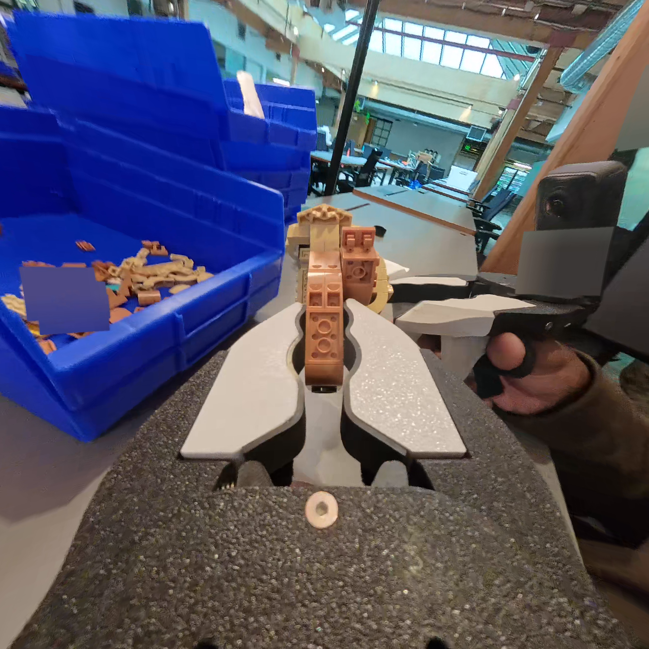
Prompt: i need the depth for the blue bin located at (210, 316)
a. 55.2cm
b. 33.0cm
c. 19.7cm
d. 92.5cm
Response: c

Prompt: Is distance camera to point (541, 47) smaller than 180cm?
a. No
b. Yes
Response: a

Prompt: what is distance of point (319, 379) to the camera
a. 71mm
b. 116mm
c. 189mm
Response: b

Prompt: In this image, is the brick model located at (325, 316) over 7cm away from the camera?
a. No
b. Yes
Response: b

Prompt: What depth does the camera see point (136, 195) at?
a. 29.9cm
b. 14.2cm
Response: a

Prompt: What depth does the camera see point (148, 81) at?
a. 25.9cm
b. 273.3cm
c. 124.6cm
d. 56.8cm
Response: a

